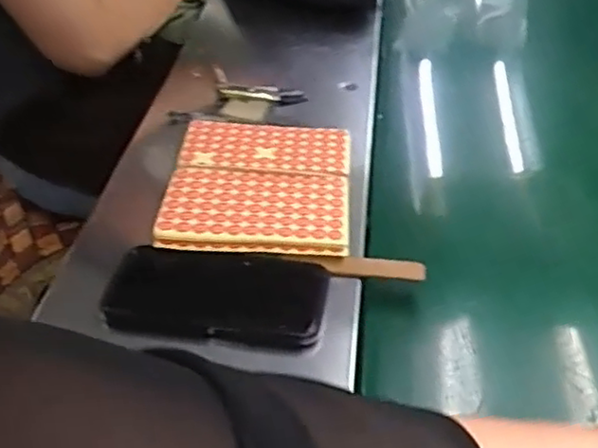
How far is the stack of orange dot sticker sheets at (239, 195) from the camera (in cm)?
62.4
